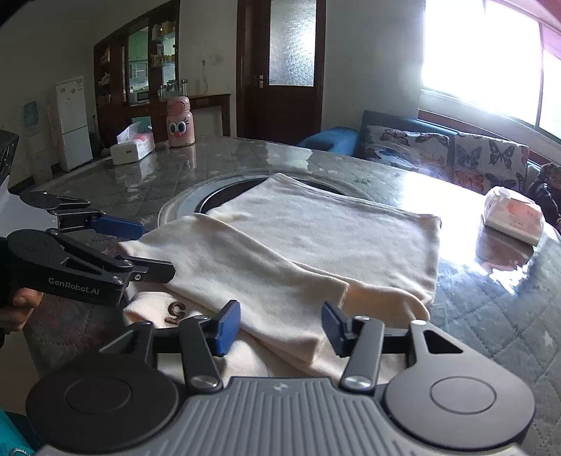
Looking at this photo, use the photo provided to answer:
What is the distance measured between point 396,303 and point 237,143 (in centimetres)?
65.2

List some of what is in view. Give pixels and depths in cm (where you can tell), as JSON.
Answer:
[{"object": "cream garment", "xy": [333, 225], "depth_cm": 32.4}, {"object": "pink bottle", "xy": [180, 123], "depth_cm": 65.5}, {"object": "white tissue box", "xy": [133, 147], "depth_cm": 56.1}, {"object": "tissue pack", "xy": [512, 218]}]

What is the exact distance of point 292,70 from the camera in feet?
7.029

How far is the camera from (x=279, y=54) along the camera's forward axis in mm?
2095

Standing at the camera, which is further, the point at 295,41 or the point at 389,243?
the point at 295,41

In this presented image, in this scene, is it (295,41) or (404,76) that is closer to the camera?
(404,76)

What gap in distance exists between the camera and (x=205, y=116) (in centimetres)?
229.1

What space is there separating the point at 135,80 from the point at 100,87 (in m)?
0.624

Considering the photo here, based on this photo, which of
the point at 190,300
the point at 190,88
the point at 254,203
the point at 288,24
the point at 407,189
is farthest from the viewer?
the point at 190,88

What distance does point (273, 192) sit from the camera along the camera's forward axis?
404 mm

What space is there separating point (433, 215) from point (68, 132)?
170.21 inches

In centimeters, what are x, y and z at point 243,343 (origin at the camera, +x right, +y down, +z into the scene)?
(-2.4, 6.6, 16.2)

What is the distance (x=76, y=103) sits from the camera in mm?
2537

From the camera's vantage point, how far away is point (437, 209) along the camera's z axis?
0.383 meters

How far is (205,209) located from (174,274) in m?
0.178

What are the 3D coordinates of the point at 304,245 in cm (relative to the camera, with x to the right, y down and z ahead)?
(2.7, 0.2, 28.6)

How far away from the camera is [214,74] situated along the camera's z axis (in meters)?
2.161

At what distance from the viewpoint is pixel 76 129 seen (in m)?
2.727
